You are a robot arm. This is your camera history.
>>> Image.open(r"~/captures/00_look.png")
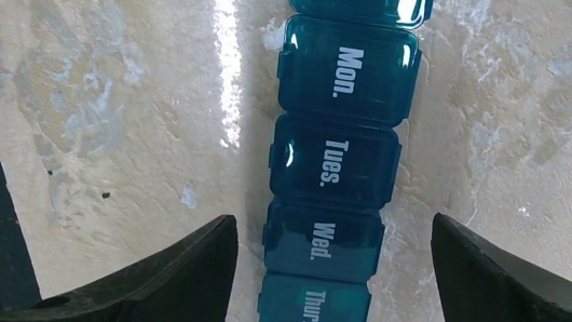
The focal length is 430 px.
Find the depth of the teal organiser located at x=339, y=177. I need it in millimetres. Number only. 135
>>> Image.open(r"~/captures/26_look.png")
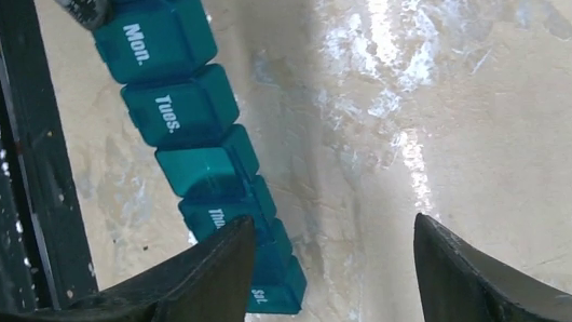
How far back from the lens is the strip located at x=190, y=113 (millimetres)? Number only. 167
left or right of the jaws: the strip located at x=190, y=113 left
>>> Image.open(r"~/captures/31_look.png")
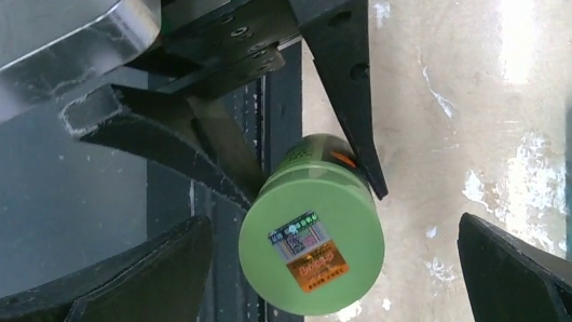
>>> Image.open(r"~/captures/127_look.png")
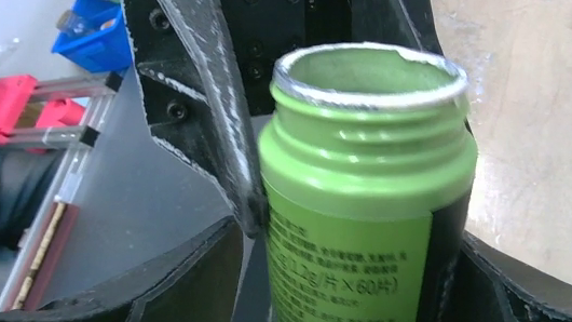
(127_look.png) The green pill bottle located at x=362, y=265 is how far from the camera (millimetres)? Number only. 85
